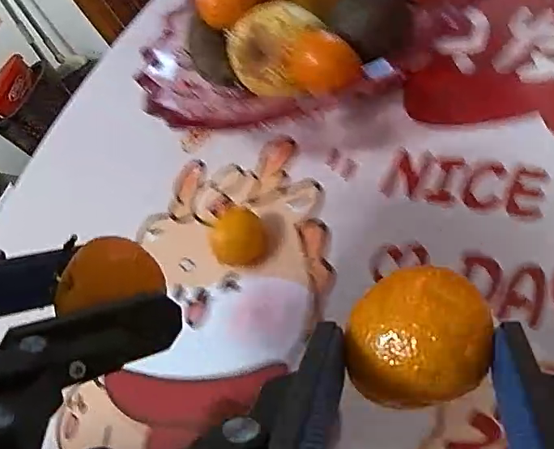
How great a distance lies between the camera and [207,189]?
1.159 feet

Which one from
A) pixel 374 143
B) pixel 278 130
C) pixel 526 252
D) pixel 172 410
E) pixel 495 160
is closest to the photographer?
pixel 526 252

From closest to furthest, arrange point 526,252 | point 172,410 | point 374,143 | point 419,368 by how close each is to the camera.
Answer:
point 419,368 → point 526,252 → point 172,410 → point 374,143

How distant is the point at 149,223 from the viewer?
367 millimetres

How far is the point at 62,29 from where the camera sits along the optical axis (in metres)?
1.386

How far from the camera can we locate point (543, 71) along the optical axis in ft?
0.873

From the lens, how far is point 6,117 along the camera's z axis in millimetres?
1246

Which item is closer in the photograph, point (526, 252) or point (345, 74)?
point (526, 252)

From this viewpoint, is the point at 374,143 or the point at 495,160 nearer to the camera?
the point at 495,160

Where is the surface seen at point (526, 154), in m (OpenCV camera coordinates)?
(0.135, -0.039, 0.245)

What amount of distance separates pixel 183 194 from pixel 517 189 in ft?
0.765

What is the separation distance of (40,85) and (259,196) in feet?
4.128

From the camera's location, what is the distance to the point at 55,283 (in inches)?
6.43

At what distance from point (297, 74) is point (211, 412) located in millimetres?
203

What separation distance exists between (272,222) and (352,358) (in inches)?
7.77

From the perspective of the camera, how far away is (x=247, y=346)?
0.273 meters

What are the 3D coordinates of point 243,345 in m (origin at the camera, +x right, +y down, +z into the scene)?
(-0.021, 0.067, 0.275)

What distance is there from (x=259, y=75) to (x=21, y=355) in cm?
26.2

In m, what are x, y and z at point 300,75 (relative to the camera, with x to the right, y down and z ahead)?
(0.012, -0.089, 0.290)

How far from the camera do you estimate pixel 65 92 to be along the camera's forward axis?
141.8cm

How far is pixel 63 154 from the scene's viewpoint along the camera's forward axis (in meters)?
0.506

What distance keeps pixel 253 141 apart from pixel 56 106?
1.247 meters

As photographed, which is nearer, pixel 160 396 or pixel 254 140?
pixel 160 396
